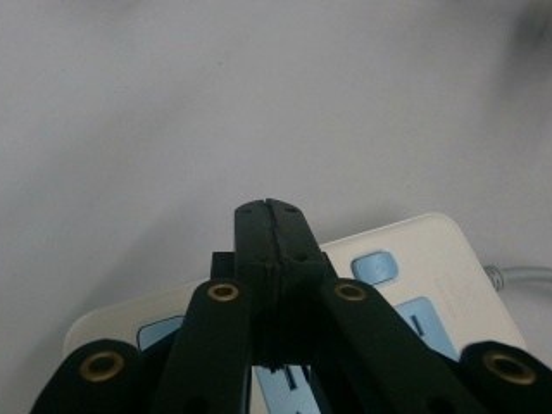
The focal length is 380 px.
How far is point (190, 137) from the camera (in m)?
0.19
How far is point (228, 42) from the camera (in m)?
0.22
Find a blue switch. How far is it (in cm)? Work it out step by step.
Position in the image: (375, 268)
Endpoints: (370, 256), (379, 282)
Apparent size = √((379 − 370)² + (282 − 256)²) = 28 px
Physical size ≈ 1.1 cm
Distance from the camera = focal length × physical size / apparent size = 380 × 1.1 / 28 = 14.9 cm
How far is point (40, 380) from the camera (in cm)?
14.0
